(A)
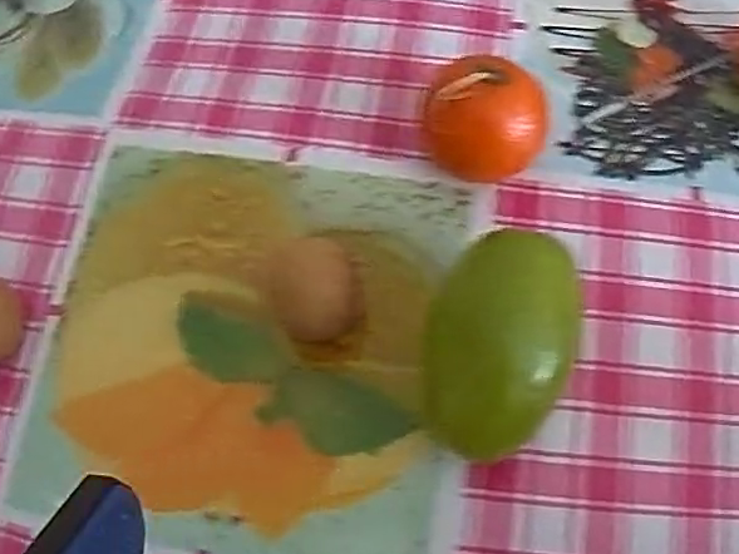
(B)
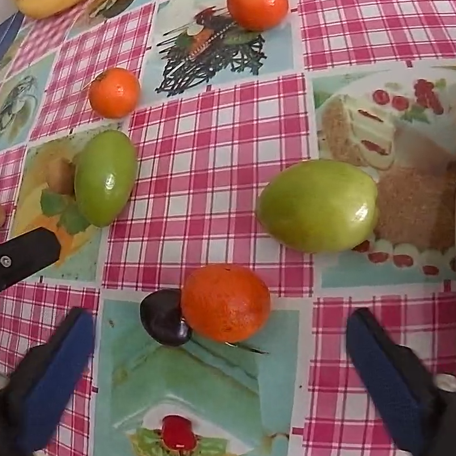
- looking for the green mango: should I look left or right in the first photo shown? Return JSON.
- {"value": "right"}
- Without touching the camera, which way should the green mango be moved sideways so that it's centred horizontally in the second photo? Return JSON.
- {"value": "left"}
